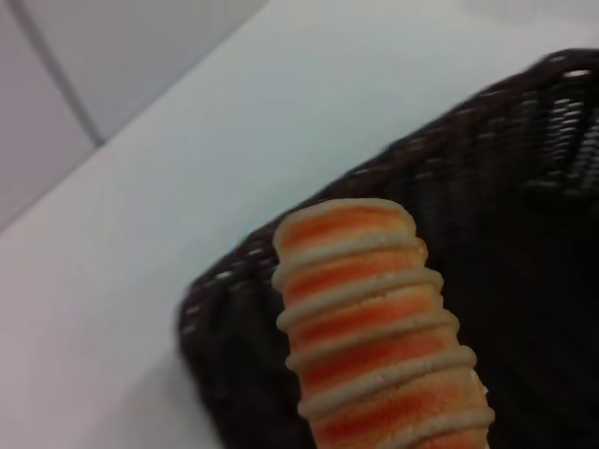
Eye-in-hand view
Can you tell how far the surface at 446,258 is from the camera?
37.2 centimeters
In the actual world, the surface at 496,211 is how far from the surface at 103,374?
27.9 centimeters
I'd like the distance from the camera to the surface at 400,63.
46.4 centimeters
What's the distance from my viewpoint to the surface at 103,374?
37.3 centimeters
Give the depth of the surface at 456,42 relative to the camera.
46.5 centimeters
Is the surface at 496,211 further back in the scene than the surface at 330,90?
nope
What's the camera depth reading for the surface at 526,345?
33.8 centimeters
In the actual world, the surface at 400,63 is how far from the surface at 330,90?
6.0 centimeters
